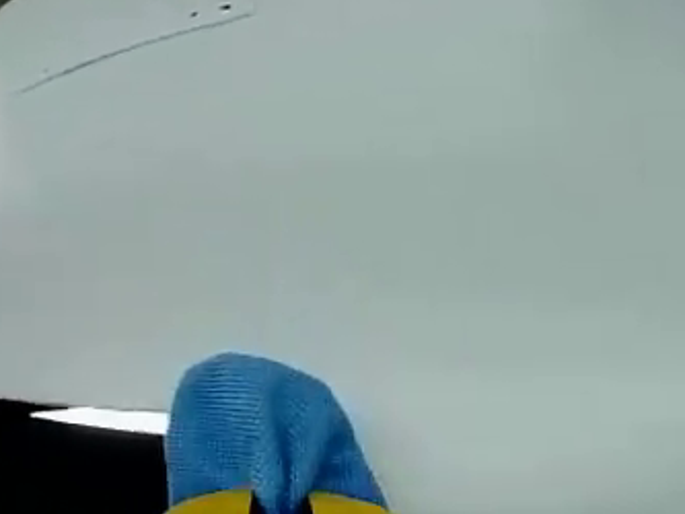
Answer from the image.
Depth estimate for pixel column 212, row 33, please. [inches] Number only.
12.9
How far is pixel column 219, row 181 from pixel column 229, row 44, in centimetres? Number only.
15.5
